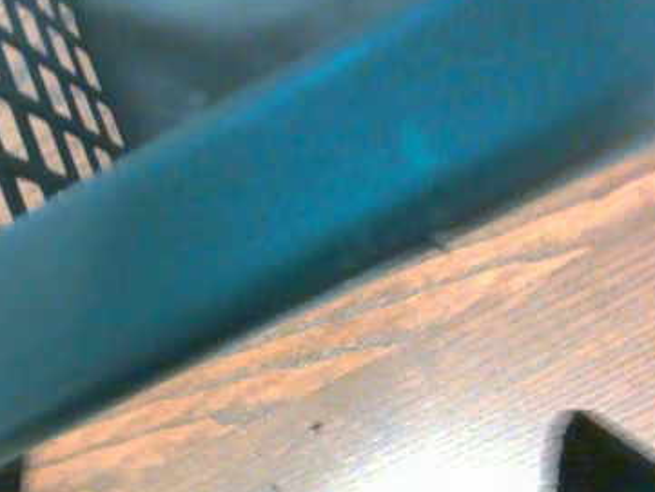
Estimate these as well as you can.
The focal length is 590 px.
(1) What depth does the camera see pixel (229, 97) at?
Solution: 317 mm
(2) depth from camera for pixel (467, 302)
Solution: 311 mm
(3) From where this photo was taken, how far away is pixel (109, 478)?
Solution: 309 mm
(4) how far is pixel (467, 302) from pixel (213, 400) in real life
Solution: 142 mm
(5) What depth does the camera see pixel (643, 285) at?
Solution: 306 mm
